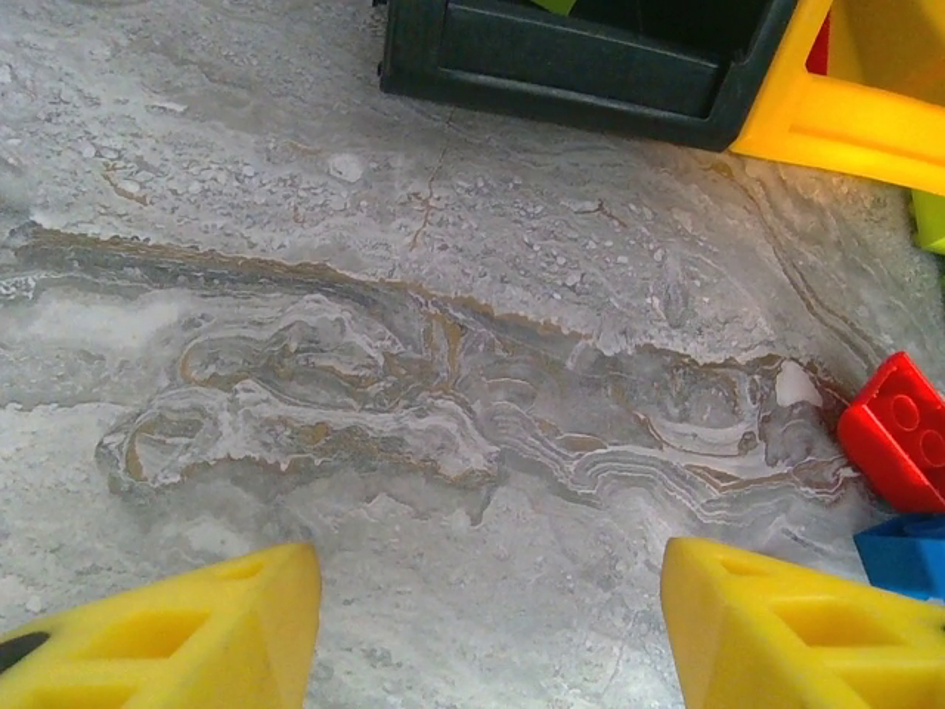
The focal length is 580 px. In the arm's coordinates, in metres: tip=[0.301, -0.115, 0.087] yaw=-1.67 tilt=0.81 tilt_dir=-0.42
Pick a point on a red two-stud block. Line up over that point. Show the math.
Red two-stud block: pixel (891, 432)
Going straight down, the gripper lands at: (404, 560)
Offset right in the image ≈ 0.163 m
Offset up in the image ≈ 0.040 m
Image right, in the arm's axes = (cos(yaw), sin(yaw)) = (cos(-1.67), sin(-1.67)) = (-0.099, -0.995)
Image up, in the arm's axes = (-sin(yaw), cos(yaw)) = (0.995, -0.099)
Move = offset right × image right + offset up × image up = 0.163 × (-0.099, -0.995) + 0.040 × (0.995, -0.099) = (0.024, -0.166) m
Goal = tip + move = (0.301, -0.115) + (0.024, -0.166) = (0.325, -0.281) m
Distance to move = √(0.024² + (-0.166)²) = 0.168 m
Lined up before the move (within 0.02 m)? 0.168 ≥ 0.02, so no
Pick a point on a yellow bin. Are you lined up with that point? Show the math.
Yellow bin: pixel (867, 118)
Going straight down, the gripper lands at: (404, 560)
Offset right in the image ≈ 0.152 m
Offset up in the image ≈ 0.148 m
Image right, in the arm's axes = (cos(yaw), sin(yaw)) = (cos(-1.67), sin(-1.67)) = (-0.099, -0.995)
Image up, in the arm's axes = (-sin(yaw), cos(yaw)) = (0.995, -0.099)
Move = offset right × image right + offset up × image up = 0.152 × (-0.099, -0.995) + 0.148 × (0.995, -0.099) = (0.132, -0.166) m
Goal = tip + move = (0.301, -0.115) + (0.132, -0.166) = (0.433, -0.281) m
Distance to move = √(0.132² + (-0.166)²) = 0.212 m
Lined up (within 0.02 m)? 0.212 ≥ 0.02, so no
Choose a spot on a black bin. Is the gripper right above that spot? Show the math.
Black bin: pixel (665, 70)
Going straight down, the gripper lands at: (404, 560)
Offset right in the image ≈ 0.068 m
Offset up in the image ≈ 0.145 m
Image right, in the arm's axes = (cos(yaw), sin(yaw)) = (cos(-1.67), sin(-1.67)) = (-0.099, -0.995)
Image up, in the arm's axes = (-sin(yaw), cos(yaw)) = (0.995, -0.099)
Move = offset right × image right + offset up × image up = 0.068 × (-0.099, -0.995) + 0.145 × (0.995, -0.099) = (0.138, -0.082) m
Goal = tip + move = (0.301, -0.115) + (0.138, -0.082) = (0.439, -0.197) m
Distance to move = √(0.138² + (-0.082)²) = 0.161 m
Lined up (within 0.02 m)? 0.161 ≥ 0.02, so no
